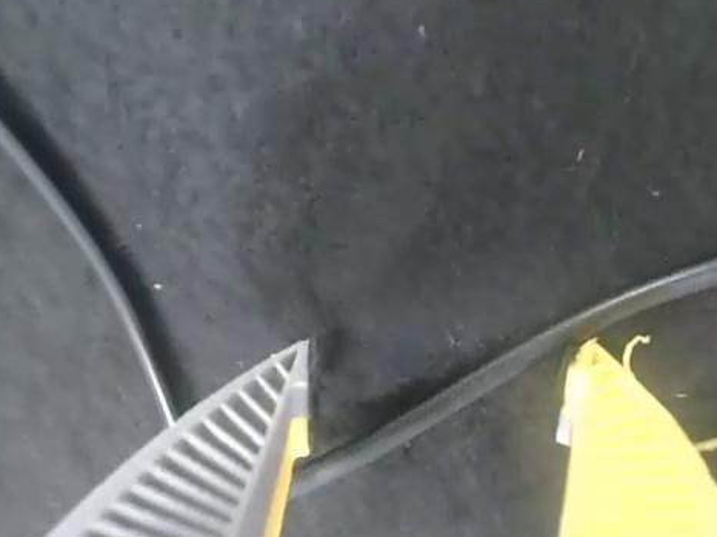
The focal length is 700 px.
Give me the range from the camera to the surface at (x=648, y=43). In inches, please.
I'd say 4.1 in.
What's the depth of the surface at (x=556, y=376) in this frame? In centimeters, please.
Somewhere near 12.2 cm.
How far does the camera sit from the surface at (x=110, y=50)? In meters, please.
0.114 m or so.
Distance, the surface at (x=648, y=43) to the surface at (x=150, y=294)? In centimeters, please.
Somewhere around 9.2 cm.
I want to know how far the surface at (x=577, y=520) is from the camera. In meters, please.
Roughly 0.084 m from the viewpoint.
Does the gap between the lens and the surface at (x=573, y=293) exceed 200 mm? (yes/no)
No.
